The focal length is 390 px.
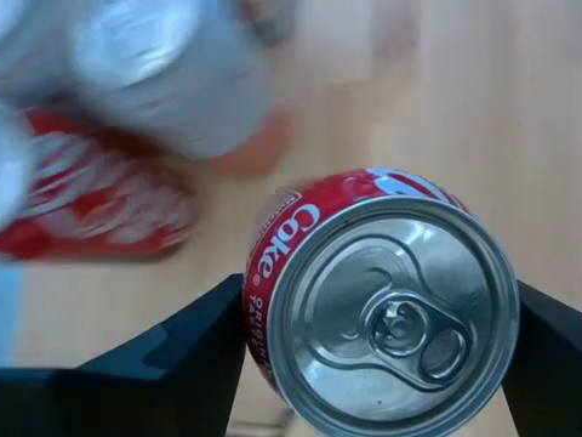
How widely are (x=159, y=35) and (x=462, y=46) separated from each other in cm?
33.5

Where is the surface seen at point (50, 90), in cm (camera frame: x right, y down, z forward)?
(-10.5, -5.6, 17.8)

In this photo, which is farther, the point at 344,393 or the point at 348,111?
the point at 348,111

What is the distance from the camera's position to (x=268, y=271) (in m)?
0.083

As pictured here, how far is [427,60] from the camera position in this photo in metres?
0.383

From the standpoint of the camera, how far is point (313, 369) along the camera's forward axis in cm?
8.1

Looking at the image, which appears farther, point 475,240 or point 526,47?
point 526,47

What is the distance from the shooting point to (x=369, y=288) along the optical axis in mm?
81

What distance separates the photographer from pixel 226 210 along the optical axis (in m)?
0.414

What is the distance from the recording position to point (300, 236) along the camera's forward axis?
80 millimetres

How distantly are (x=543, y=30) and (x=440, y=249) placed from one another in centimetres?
39.8

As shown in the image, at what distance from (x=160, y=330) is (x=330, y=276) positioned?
0.034 m

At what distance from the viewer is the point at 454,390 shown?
0.081m

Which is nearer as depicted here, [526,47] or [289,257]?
[289,257]

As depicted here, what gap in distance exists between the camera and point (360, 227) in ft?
0.259

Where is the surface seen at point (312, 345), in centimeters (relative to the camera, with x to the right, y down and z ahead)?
(0.4, 2.6, 8.1)

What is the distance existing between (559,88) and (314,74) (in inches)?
9.30

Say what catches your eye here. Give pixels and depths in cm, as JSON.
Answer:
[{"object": "red Coke can", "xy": [381, 308], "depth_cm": 8.0}]
